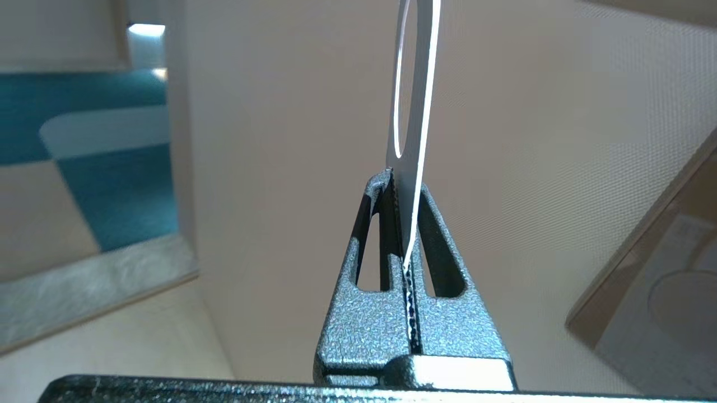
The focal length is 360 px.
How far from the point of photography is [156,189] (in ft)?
5.10

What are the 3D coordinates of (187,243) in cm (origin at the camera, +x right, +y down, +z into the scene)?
(-61.9, 13.9, 130.1)

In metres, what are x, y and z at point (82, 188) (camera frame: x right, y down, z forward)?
(-1.133, -0.065, 1.473)

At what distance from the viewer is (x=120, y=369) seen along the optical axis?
96.3 centimetres

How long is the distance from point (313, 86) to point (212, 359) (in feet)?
3.06

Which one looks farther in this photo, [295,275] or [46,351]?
[46,351]

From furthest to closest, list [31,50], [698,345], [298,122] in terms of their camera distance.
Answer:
[31,50] > [298,122] > [698,345]

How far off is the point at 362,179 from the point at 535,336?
0.19 metres

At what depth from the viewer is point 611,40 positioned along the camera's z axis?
16.8 centimetres

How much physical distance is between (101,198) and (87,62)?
1.61 meters

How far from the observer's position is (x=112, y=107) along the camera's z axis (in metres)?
2.06

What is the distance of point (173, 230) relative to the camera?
54.19 inches

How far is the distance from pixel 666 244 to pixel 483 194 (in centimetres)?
9.9

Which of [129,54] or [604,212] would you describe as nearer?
[604,212]

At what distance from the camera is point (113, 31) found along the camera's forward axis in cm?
250.0

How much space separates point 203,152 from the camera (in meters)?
0.80

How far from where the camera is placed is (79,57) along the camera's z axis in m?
2.41

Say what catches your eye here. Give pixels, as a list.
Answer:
- sign (417, 112)
